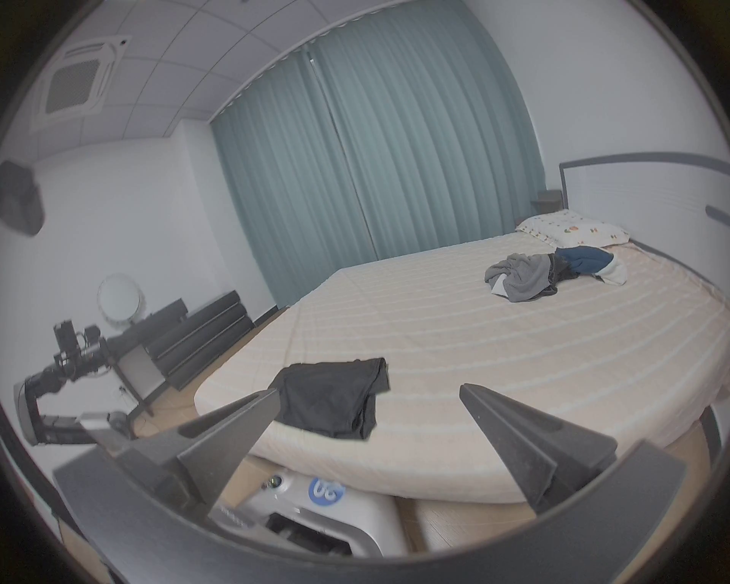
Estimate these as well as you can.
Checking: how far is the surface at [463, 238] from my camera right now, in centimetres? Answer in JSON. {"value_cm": 160}
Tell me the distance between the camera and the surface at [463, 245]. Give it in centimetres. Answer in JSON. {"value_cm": 131}
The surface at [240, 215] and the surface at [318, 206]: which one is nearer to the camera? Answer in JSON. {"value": "surface at [318, 206]"}
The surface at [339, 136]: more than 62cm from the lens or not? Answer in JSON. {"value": true}
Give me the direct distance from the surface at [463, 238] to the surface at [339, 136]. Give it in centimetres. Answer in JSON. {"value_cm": 146}
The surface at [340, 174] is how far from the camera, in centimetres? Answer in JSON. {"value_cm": 168}
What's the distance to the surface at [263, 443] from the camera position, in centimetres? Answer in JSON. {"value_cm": 39}
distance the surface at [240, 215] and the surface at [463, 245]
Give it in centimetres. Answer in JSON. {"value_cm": 257}
